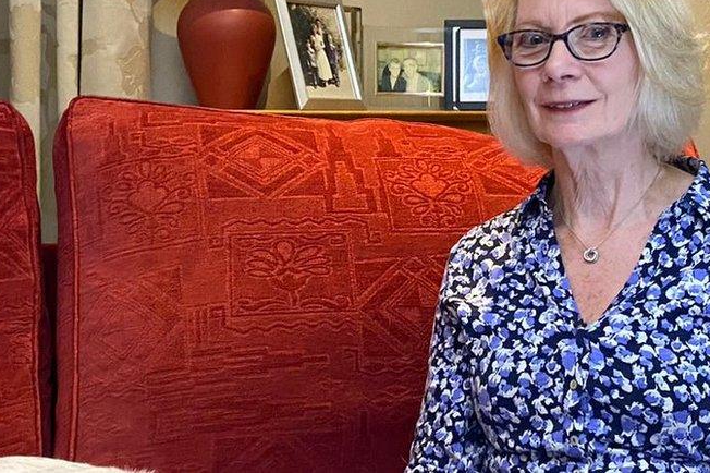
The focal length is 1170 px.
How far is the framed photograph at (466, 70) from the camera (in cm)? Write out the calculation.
Edge pixels: (466, 19), (466, 110)
Physical size ≈ 21.9 cm
Apparent size = 110 − 19 = 91 px
Depth = focal length × physical size ÷ apparent size = 1170 × 21.9 ÷ 91 = 281.6 cm
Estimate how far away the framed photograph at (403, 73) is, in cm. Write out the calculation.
Edge pixels: (403, 27), (403, 110)
Physical size ≈ 20.6 cm
Apparent size = 110 − 27 = 83 px
Depth = focal length × physical size ÷ apparent size = 1170 × 20.6 ÷ 83 = 290.4 cm
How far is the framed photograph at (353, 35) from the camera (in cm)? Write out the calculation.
Edge pixels: (348, 5), (360, 74)
Physical size ≈ 17.5 cm
Apparent size = √((360 − 348)² + (74 − 5)²) = 70 px
Depth = focal length × physical size ÷ apparent size = 1170 × 17.5 ÷ 70 = 292.5 cm
